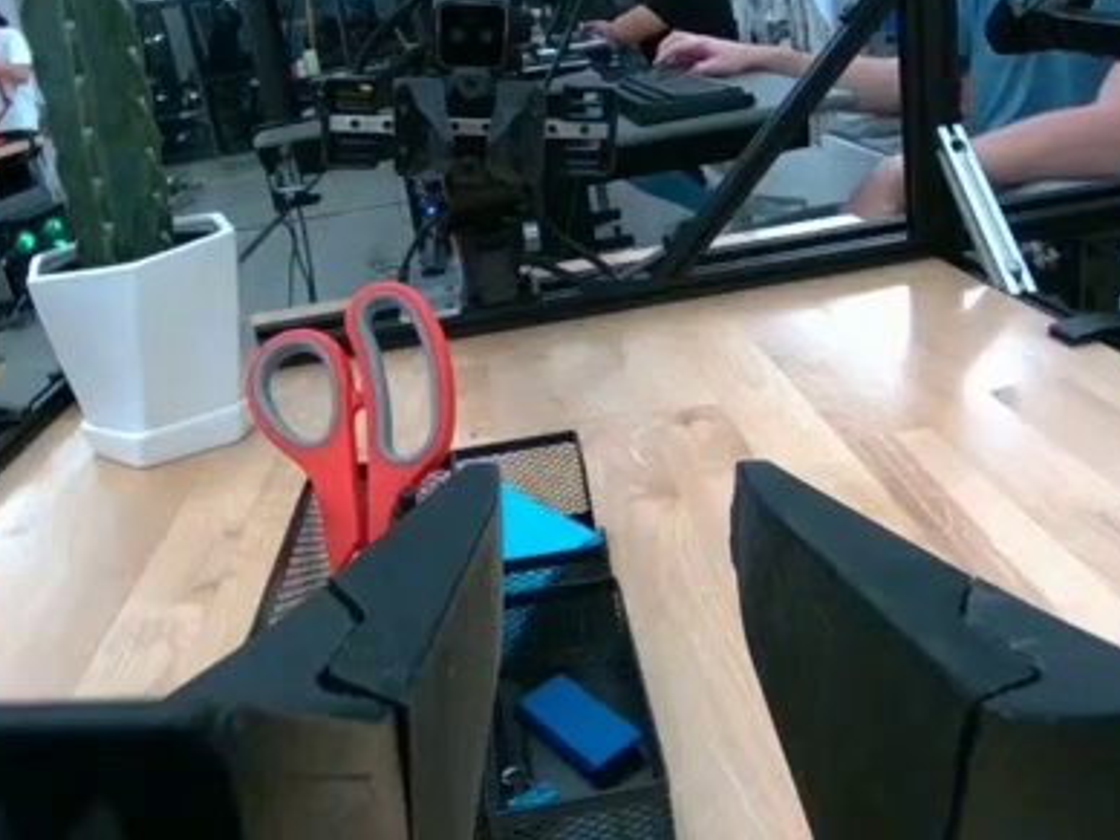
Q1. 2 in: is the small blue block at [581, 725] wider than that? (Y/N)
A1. N

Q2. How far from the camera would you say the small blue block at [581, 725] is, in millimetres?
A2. Looks like 324 mm.

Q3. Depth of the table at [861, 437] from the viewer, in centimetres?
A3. That's 52 cm.

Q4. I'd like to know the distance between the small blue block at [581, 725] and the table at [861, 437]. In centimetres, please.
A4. That's roughly 27 cm.

